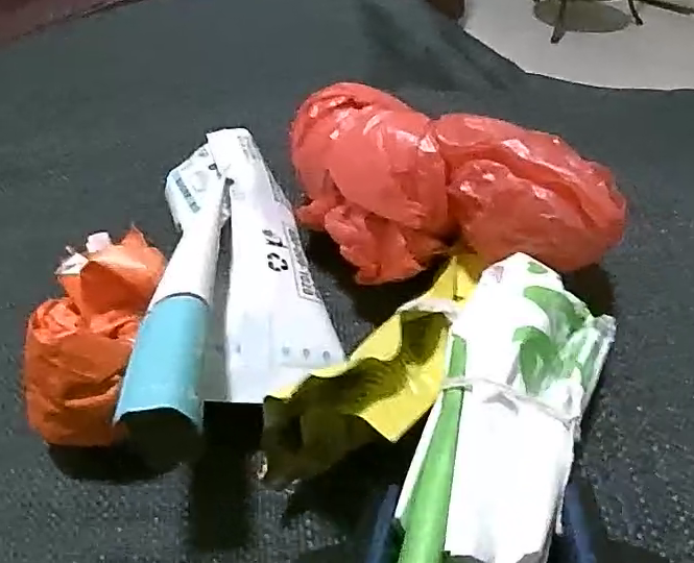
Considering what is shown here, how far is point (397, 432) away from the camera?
118 millimetres

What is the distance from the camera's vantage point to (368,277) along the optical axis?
16.4 centimetres

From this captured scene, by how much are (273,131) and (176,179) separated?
58 millimetres

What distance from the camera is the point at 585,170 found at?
150 mm

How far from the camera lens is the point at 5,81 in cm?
38.9

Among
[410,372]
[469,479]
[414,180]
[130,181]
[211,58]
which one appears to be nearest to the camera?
[469,479]

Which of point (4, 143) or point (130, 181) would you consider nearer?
point (130, 181)

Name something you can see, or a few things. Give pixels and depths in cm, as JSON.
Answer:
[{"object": "yellow wrapper", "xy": [368, 389], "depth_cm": 12.4}, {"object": "white-and-blue paper roll", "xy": [166, 350], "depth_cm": 12.0}, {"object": "rolled green-and-white plastic bag", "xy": [499, 451], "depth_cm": 11.1}, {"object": "crumpled red bag", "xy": [452, 186], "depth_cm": 15.3}, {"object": "orange wad", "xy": [81, 347], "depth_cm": 13.1}]

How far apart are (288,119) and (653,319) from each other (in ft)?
0.523

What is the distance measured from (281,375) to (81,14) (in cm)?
149.0

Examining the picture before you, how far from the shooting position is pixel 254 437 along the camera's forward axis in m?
0.150

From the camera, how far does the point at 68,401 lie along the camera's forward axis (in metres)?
0.132

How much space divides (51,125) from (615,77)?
57.02 inches

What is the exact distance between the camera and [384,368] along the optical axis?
0.413 ft

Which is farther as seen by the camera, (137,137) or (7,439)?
(137,137)

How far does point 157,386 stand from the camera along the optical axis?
0.113m

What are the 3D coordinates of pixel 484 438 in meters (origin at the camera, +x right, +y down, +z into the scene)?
(0.024, 0.028, 0.112)

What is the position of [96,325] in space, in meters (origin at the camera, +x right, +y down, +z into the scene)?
(-0.057, 0.009, 0.138)
